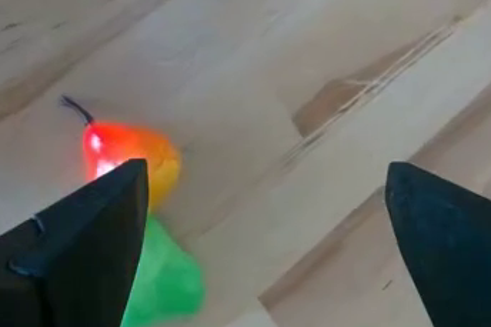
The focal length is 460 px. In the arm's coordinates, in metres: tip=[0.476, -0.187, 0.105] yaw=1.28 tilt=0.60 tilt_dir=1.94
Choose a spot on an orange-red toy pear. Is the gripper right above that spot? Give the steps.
Orange-red toy pear: pixel (116, 142)
Where the gripper would land: (175, 160)
Gap right in the picture ≈ -0.019 m
Gap up in the picture ≈ 0.007 m
Picture right, in the arm's axes = (cos(yaw), sin(yaw)) = (cos(1.28), sin(1.28)) = (0.287, 0.958)
Picture up, in the arm's axes = (-sin(yaw), cos(yaw)) = (-0.958, 0.287)
Move = gap right × picture right + gap up × picture up = -0.019 × (0.287, 0.958) + 0.007 × (-0.958, 0.287) = (-0.012, -0.016) m
Target = tip + move = (0.476, -0.187) + (-0.012, -0.016) = (0.464, -0.203) m
Distance to move = √((-0.012)² + (-0.016)²) = 0.02000 m
Lined up (within 0.02 m)? 0.02000 ≥ 0.02, so no
